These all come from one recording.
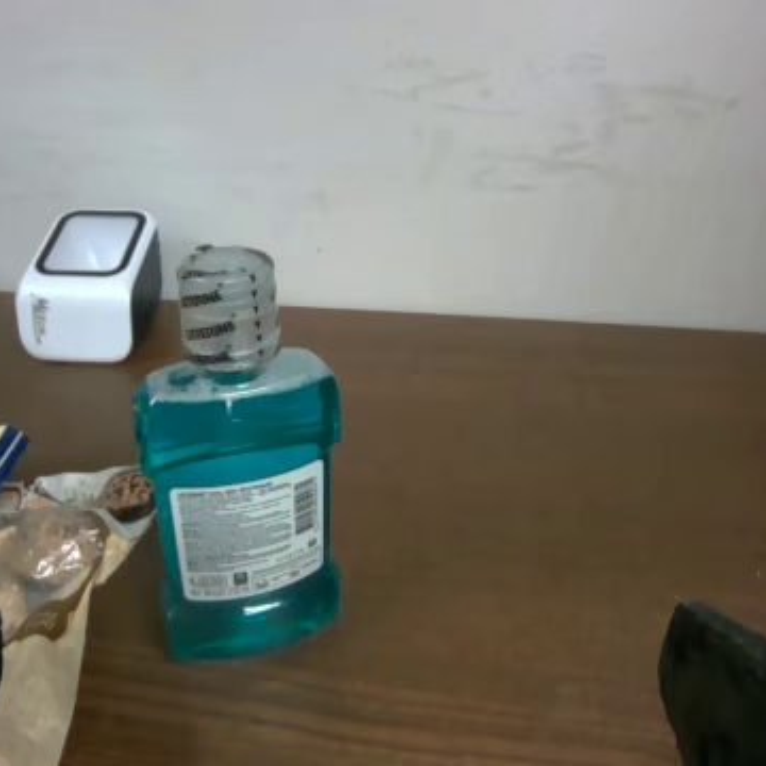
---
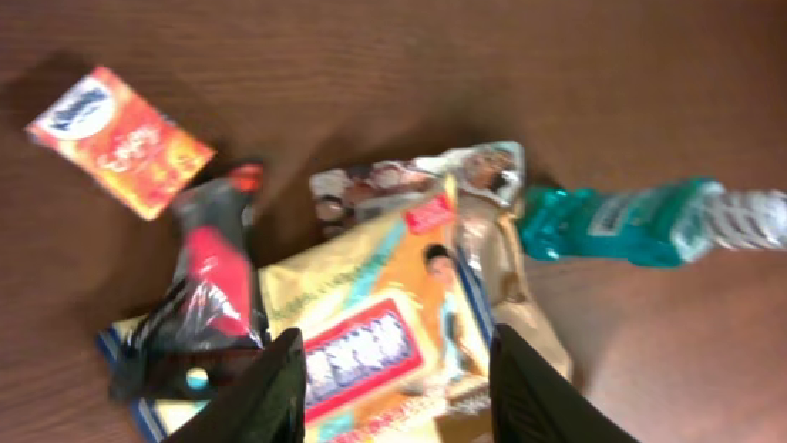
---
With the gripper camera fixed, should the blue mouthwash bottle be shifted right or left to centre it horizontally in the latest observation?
left
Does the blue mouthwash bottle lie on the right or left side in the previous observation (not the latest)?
left
